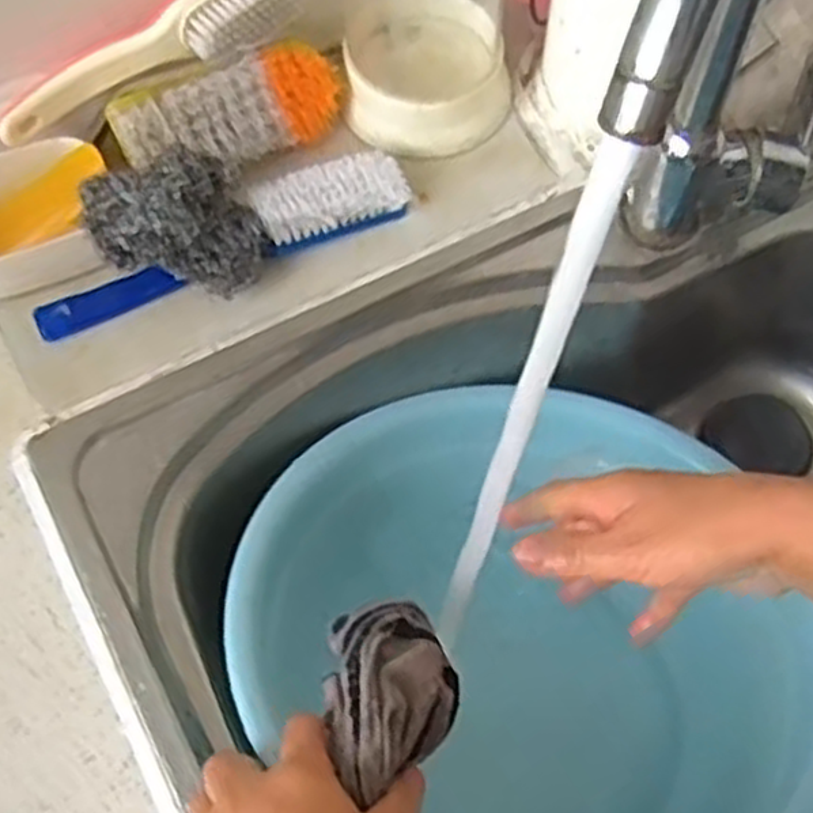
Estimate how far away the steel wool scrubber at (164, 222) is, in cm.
56.1
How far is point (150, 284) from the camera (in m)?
0.567
